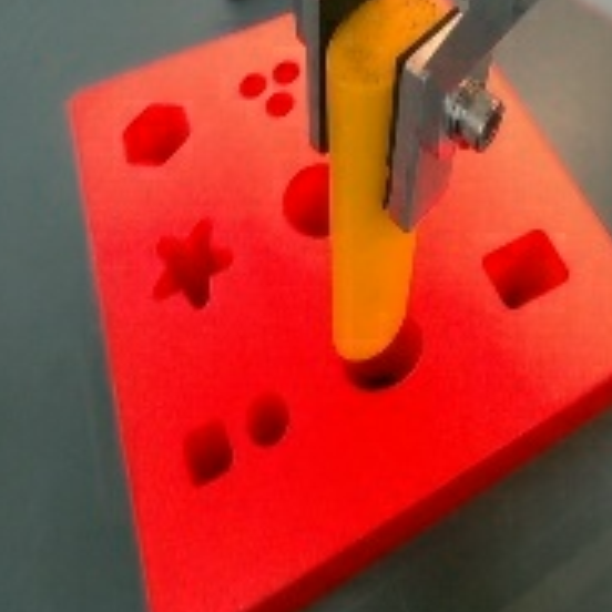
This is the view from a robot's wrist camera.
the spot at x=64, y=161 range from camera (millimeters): 345
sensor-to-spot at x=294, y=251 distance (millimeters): 244
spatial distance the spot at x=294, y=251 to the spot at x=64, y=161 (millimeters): 189
